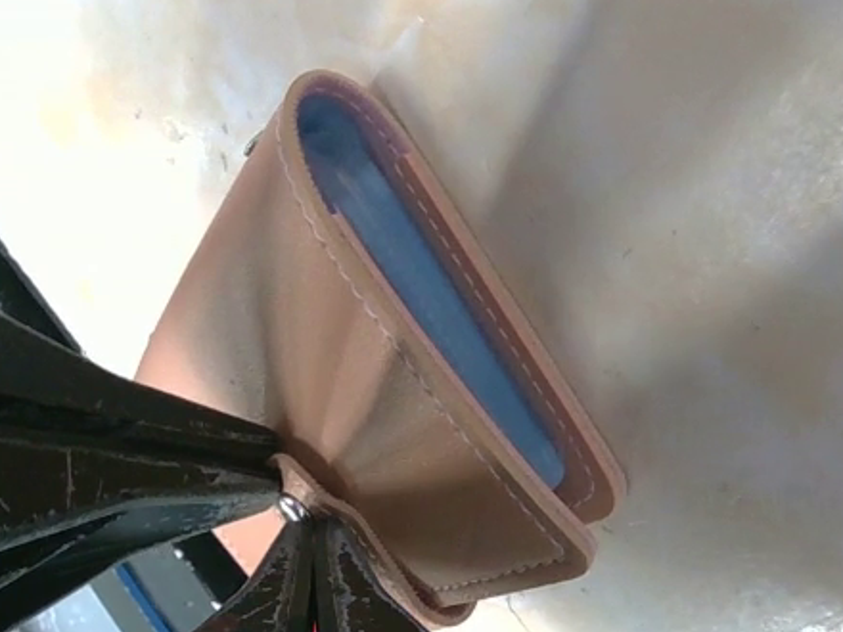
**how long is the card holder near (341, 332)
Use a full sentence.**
From one end to the other, the card holder near (341, 332) is roughly 7.3 cm.

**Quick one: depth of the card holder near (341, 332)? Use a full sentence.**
The distance between the lens and the card holder near (341, 332) is 11.8 cm.

